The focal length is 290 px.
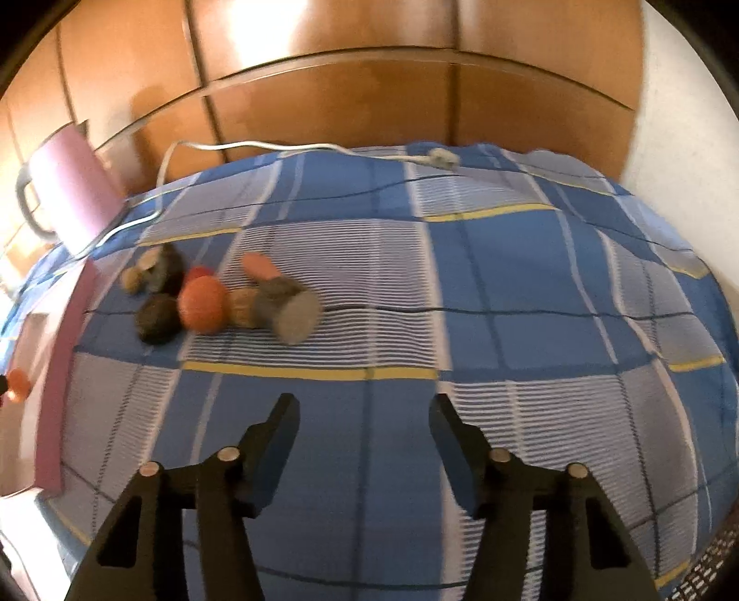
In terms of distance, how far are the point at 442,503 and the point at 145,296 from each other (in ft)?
0.938

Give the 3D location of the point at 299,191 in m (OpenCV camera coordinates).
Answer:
(-0.072, -0.148, 0.291)

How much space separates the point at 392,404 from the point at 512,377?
0.230 ft

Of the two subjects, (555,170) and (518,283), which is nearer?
(518,283)

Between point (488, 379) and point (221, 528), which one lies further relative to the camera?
point (488, 379)

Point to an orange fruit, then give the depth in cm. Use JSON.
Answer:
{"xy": [202, 303], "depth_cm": 16.0}

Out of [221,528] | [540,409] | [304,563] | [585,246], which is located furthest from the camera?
[585,246]

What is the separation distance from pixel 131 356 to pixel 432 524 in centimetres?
23.5

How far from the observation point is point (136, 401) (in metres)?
0.145

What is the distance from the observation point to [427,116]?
0.343 metres

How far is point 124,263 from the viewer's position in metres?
0.251

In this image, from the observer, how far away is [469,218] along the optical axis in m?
0.230

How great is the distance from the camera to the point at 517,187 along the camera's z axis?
0.279 metres

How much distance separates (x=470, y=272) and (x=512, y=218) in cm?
7.5

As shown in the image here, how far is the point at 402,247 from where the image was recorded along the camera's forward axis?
219mm

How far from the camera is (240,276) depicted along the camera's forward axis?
215mm

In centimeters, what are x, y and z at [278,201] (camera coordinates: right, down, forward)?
(-9.4, -13.3, 28.3)

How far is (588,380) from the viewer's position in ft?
0.440
